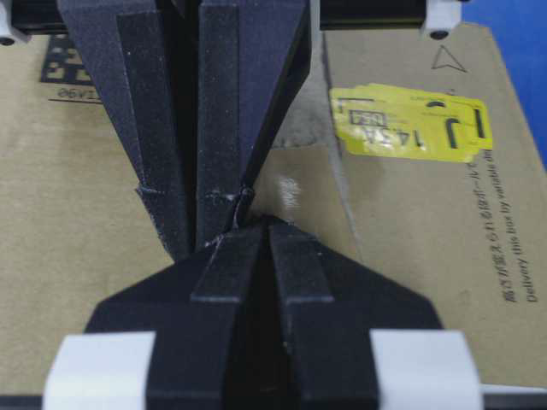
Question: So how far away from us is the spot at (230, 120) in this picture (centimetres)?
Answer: approx. 11.9 centimetres

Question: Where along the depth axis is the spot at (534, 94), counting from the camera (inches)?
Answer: approx. 14.8 inches

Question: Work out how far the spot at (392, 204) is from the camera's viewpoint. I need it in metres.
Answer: approx. 0.183 metres

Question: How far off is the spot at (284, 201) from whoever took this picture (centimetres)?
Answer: approx. 17.4 centimetres

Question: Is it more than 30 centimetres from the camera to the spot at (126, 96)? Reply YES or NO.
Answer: NO

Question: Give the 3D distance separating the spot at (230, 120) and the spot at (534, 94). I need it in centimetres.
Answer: approx. 32.4 centimetres

